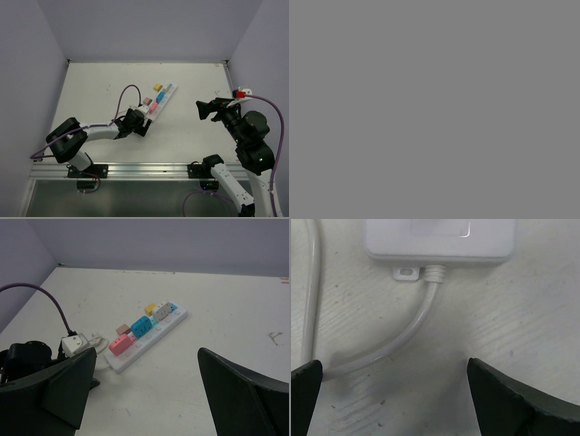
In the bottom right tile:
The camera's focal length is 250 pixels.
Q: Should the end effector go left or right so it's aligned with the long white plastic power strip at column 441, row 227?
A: The long white plastic power strip at column 441, row 227? right.
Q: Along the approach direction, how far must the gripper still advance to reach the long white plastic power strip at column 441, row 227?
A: That'd be 3.9 cm.
